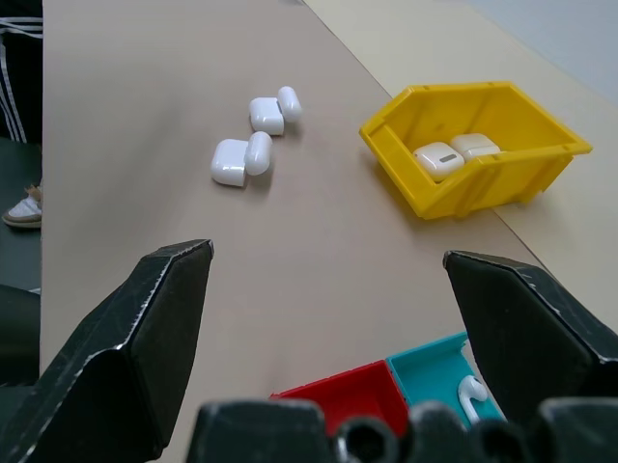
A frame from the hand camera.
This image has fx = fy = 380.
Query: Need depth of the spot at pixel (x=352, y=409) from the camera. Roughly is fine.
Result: Seen from the camera, the spot at pixel (x=352, y=409) lies at a depth of 0.22m.
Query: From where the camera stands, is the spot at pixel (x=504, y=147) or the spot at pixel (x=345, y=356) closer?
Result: Out of the spot at pixel (x=504, y=147) and the spot at pixel (x=345, y=356), closest to the camera is the spot at pixel (x=345, y=356).
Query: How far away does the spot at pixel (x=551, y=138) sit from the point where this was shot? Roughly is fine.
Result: The spot at pixel (x=551, y=138) sits 0.36m from the camera.
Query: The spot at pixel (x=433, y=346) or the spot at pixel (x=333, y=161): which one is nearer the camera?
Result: Between the spot at pixel (x=433, y=346) and the spot at pixel (x=333, y=161), the one more in the foreground is the spot at pixel (x=433, y=346).
